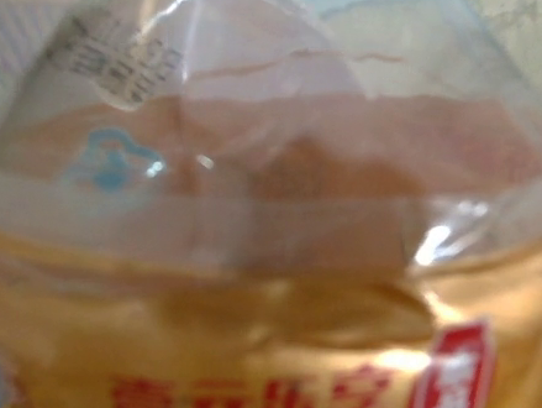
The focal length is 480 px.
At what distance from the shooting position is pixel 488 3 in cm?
54.0

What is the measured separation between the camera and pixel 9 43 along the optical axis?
16.7 cm

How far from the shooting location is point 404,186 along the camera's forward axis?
480mm

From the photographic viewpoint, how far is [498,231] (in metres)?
0.50

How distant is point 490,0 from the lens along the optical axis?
541 mm

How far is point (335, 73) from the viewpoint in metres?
0.53
